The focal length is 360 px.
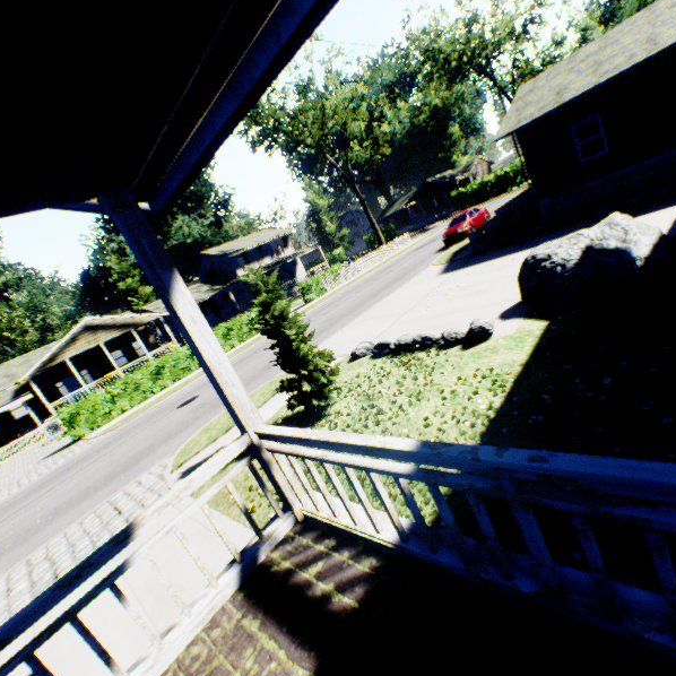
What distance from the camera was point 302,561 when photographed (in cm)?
320

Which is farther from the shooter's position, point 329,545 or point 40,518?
point 40,518

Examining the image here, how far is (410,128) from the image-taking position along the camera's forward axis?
239 feet

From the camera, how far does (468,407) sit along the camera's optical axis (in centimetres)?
603

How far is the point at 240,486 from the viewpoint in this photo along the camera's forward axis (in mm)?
7114

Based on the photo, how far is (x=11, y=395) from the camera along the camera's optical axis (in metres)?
26.9

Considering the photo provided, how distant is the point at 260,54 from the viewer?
2.06m

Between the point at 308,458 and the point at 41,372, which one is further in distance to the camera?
the point at 41,372

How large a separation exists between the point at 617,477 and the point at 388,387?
22.1ft

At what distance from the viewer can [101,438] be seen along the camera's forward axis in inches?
698

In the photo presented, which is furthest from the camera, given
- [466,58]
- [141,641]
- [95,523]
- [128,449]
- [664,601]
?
[466,58]

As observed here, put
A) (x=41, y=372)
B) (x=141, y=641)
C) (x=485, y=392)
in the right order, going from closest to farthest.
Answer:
(x=141, y=641)
(x=485, y=392)
(x=41, y=372)

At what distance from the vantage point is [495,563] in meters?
2.30

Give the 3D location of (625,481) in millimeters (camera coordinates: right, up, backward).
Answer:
(1086, -539, -1338)

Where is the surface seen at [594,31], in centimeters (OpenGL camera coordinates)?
(5152, 6160, -7124)

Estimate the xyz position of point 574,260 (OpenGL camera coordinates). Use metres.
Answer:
(5.08, 1.65, -7.61)

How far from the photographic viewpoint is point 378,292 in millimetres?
20662

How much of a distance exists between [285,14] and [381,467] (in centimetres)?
264

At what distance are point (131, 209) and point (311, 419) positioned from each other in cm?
631

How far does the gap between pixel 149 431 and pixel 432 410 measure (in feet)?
41.1

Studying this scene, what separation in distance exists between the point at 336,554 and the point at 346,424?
440 centimetres

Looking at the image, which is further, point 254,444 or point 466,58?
point 466,58

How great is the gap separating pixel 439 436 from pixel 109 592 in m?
5.82
